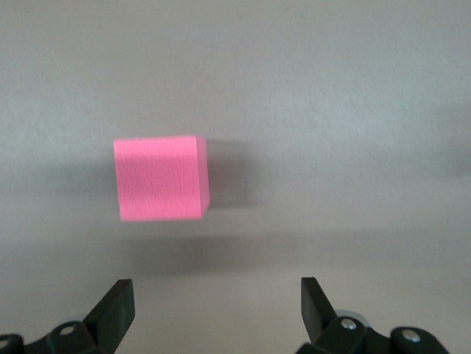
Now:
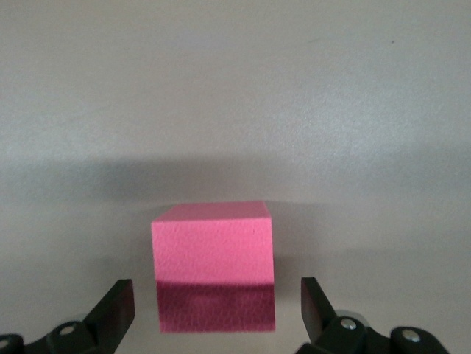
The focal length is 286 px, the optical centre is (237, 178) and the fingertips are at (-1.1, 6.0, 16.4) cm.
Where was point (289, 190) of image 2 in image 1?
[226, 129]
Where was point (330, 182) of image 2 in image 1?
[259, 123]
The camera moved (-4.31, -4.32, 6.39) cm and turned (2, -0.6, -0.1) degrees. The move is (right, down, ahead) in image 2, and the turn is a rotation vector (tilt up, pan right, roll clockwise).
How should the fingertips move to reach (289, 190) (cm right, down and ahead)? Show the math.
Match in image 1: (226, 129)
Lens distortion: small
Corrected for the turn = (226, 129) rotated by (-2, 0.6, 0.1) degrees = (229, 139)
Disparity in x = 229 - 289 = -60 px
Pixels from centre = 229 - 237 = -8 px
Depth = (focal length * move right - pixels from centre * move ahead) / disparity = (286 * (-4.31) - (-8) * 6.39) / (-60) = (-1232.66 - (-51.12)) / (-60) = -1181.54 / (-60) = 19.7 cm
Right of the camera = (x - centre x) * depth / focal length = (289 - 237) * 19.7 / 286 = 3.6 cm
Down from the camera = (y - centre y) * depth / focal length = (190 - 178) * 19.7 / 286 = 0.8 cm
Offset = (right, down, depth) - fingertips = (3.6, 0.8, 19.7) - (-1.1, 6.0, 16.4) = (4.7, -5.2, 3.3) cm
Is that point where the fingertips would close? no
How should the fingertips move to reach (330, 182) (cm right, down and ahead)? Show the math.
Match in image 1: (259, 123)
Lens distortion: small
Corrected for the turn = (259, 123) rotated by (-2, 0.6, 0.1) degrees = (262, 133)
Disparity in x = 262 - 330 = -68 px
Pixels from centre = 262 - 237 = 25 px
Depth = (focal length * move right - pixels from centre * move ahead) / disparity = (286 * (-4.31) - 25 * 6.39) / (-68) = (-1232.66 - 159.75) / (-68) = -1392.41 / (-68) = 20.5 cm
Right of the camera = (x - centre x) * depth / focal length = (330 - 237) * 20.5 / 286 = 6.7 cm
Down from the camera = (y - centre y) * depth / focal length = (182 - 178) * 20.5 / 286 = 0.3 cm
Offset = (right, down, depth) - fingertips = (6.7, 0.3, 20.5) - (-1.1, 6.0, 16.4) = (7.8, -5.7, 4.1) cm
Is that point where the fingertips would close? no
